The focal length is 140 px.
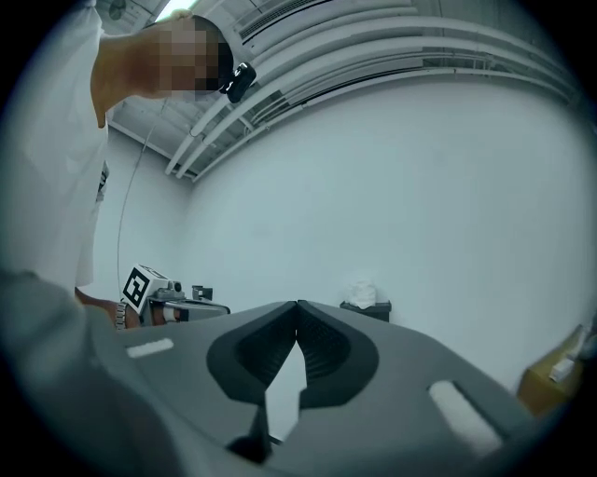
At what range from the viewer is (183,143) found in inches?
46.25

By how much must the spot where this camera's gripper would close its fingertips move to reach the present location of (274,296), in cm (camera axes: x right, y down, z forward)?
(-12.1, 26.0, 58.6)

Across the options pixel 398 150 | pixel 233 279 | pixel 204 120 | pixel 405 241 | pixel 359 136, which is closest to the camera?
pixel 405 241

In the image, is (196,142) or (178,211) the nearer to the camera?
(196,142)

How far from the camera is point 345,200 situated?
25.26 inches

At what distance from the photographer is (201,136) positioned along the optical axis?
1.20m

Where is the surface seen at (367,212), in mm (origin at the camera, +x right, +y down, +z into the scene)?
(296, -103, 577)

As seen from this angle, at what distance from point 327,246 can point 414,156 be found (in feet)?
2.04

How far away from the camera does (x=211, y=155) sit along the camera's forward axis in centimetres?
179.8

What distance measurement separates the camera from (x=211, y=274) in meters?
1.04

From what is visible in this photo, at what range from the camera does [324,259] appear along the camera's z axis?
2.030ft

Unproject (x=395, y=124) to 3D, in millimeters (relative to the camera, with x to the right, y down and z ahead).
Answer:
(561, -653, 593)

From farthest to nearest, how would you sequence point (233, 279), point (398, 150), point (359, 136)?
point (233, 279) → point (359, 136) → point (398, 150)

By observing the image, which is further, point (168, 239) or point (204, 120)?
point (168, 239)

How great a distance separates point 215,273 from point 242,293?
1.211 feet

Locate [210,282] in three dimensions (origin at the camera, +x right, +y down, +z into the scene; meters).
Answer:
(-0.734, 0.383, 1.021)

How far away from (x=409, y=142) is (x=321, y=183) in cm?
53.1

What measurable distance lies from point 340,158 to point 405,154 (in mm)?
346

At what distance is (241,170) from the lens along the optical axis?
1.23 m

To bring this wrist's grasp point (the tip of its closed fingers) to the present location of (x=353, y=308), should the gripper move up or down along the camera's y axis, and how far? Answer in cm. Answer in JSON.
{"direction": "down", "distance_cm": 18.8}

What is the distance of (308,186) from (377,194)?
0.37 metres

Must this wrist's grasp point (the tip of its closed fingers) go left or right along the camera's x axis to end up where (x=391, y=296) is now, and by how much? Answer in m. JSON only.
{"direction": "right", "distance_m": 0.349}

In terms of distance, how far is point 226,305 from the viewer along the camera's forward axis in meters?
0.86

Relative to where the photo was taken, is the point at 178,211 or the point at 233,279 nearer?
the point at 233,279

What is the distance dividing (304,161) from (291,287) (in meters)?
0.76

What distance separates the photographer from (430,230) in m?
0.43

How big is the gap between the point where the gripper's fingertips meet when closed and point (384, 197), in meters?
0.63
